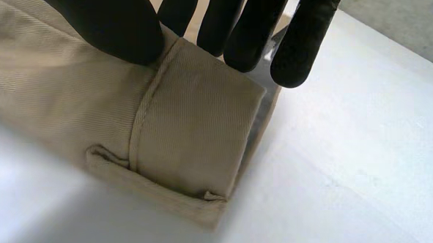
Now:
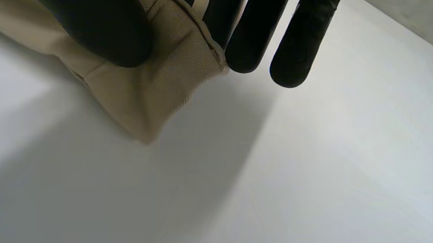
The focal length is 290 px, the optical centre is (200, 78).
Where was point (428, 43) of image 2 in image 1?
out of view
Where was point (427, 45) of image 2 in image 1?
out of view
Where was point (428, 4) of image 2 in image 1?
out of view
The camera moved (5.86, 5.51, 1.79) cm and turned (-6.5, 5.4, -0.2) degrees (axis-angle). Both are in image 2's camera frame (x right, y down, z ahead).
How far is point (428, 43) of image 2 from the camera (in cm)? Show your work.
Match in image 1: out of view, so can't triangulate
Depth by eye ≈ 58.4 cm
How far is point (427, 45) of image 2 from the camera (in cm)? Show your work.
Match in image 1: out of view, so can't triangulate
Depth by eye ≈ 57.0 cm
